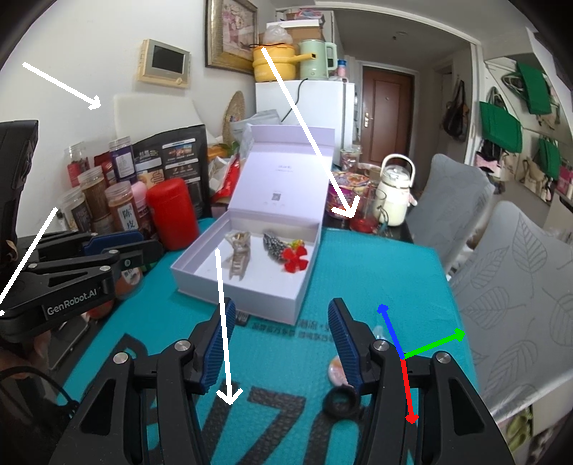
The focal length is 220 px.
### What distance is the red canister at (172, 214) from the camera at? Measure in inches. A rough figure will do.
Approx. 17 inches

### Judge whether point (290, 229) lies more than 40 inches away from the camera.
No

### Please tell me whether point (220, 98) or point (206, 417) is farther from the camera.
Point (220, 98)

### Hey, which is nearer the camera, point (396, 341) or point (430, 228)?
Point (396, 341)

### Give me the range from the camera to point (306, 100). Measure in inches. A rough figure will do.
Approx. 36 inches

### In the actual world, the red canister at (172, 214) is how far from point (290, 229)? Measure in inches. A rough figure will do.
Approx. 10 inches

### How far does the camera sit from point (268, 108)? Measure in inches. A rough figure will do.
Approx. 39 inches

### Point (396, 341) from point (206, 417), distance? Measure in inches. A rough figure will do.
Approx. 11 inches

